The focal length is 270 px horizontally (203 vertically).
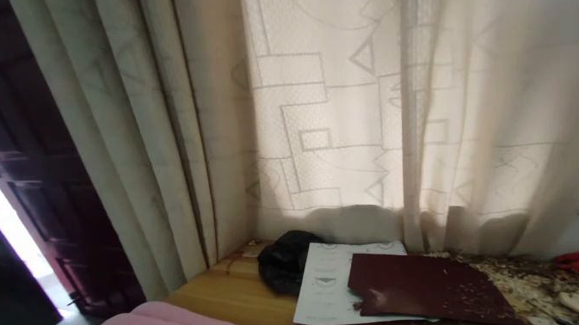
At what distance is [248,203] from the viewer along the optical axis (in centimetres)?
74.0

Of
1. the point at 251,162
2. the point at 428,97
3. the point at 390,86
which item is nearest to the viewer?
the point at 428,97

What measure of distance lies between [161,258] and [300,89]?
0.618 m

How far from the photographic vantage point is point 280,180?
628 mm

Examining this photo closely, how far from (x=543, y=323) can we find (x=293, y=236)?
0.526 meters

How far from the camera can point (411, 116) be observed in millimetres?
452

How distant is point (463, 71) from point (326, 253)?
545 mm

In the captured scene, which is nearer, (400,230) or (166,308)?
(166,308)

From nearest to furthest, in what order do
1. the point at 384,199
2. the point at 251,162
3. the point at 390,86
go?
1. the point at 390,86
2. the point at 384,199
3. the point at 251,162

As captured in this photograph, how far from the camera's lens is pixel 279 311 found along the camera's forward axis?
16.75 inches

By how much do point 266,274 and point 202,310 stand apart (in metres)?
0.136

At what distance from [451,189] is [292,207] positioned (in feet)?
1.194

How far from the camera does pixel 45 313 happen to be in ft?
4.908

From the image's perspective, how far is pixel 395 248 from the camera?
0.584 meters

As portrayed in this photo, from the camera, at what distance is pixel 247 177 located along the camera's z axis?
2.358ft

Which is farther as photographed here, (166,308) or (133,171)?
(133,171)

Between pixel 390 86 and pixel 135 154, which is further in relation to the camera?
pixel 135 154

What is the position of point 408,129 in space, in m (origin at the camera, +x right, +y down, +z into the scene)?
(0.207, -0.074, 0.461)

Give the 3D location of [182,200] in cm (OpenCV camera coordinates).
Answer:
(-21.4, 10.5, 57.4)

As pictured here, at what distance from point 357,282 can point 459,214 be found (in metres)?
0.290

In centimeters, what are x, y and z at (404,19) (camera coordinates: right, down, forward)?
(17.0, -27.1, 41.7)

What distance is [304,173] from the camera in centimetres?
62.3

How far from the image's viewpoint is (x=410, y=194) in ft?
1.675
